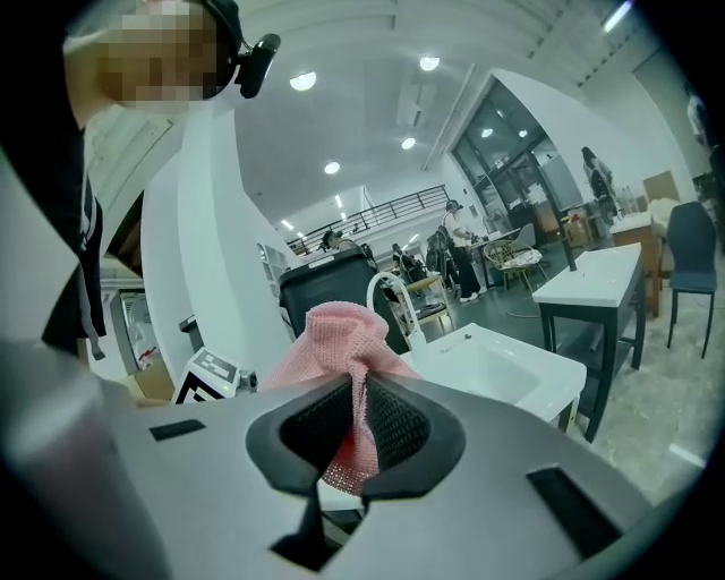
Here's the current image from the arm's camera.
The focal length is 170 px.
The camera is separated from the spot at <265, 159> by 12 ft.
The real-world distance between the spot at <432, 327> and the scrubber at <342, 342> is approximately 6 ft.
Of the spot at <455, 265> and the scrubber at <342, 342>, the shallower in depth is the scrubber at <342, 342>.
Looking through the camera, the spot at <322, 182> is about 17 ft away.
The estimated depth of the spot at <411, 134> from the camera is 14 ft.
From the lens, the spot at <432, 327> is about 6 ft away.
